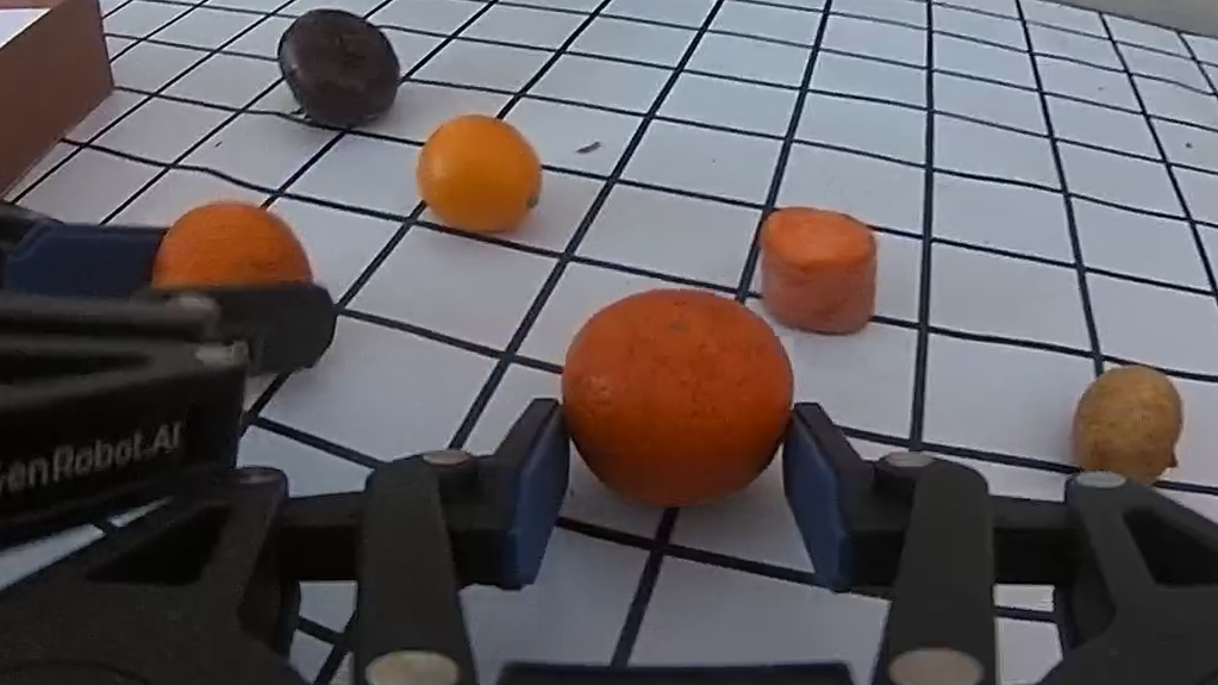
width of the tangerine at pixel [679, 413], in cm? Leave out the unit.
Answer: 3.7
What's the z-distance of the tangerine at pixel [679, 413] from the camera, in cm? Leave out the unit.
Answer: 13.3
